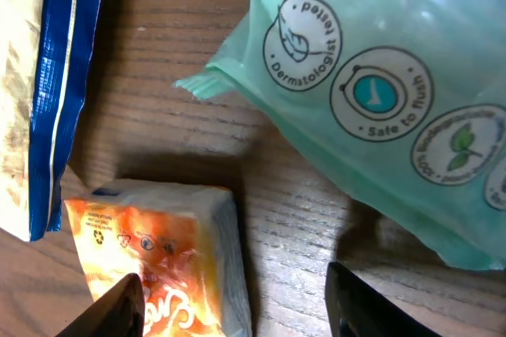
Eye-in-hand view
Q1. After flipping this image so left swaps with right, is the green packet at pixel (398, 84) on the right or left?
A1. left

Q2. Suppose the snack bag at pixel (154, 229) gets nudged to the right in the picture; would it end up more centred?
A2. yes

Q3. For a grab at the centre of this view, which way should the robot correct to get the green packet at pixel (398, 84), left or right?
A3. right

